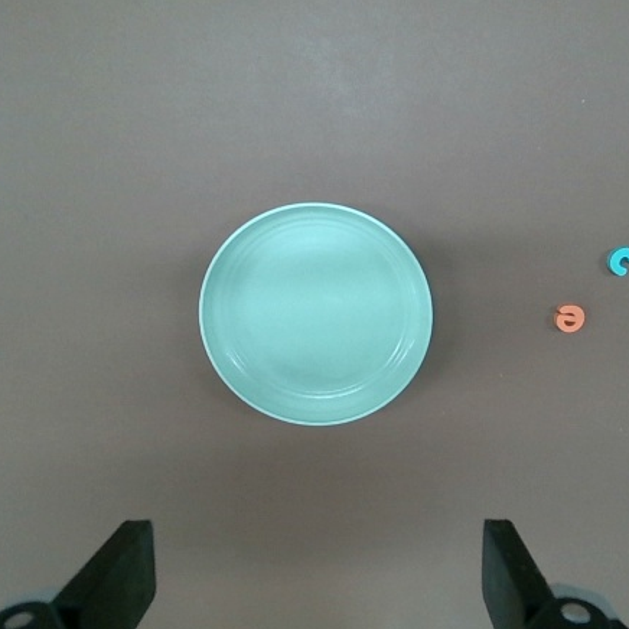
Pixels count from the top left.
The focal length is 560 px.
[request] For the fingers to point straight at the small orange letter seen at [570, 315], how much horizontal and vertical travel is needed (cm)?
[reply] right by 20.3 cm, up by 3.7 cm
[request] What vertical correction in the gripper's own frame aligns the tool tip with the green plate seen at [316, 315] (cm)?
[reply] up by 3.8 cm
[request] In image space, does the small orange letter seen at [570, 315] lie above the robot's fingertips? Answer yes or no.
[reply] yes
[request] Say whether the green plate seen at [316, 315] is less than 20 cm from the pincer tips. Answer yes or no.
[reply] no
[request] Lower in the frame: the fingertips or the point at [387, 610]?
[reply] the point at [387, 610]
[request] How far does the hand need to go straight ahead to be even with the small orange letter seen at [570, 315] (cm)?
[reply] 34.1 cm
